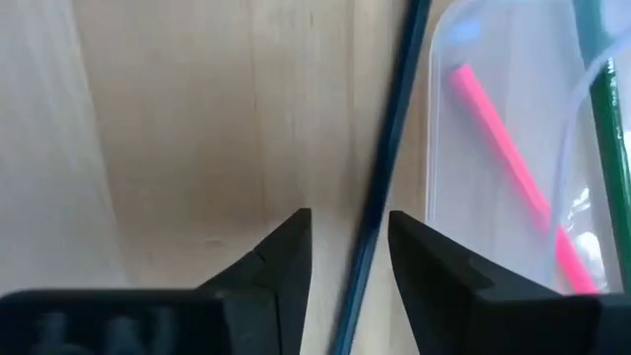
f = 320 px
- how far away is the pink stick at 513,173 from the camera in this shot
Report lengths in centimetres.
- 12.8 cm.
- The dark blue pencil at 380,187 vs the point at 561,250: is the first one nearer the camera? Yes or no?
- Yes.
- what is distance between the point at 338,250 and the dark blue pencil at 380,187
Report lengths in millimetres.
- 28 mm.
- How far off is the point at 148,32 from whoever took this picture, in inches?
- 3.5 in.
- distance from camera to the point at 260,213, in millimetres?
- 108 mm.
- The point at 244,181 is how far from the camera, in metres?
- 0.105 m.
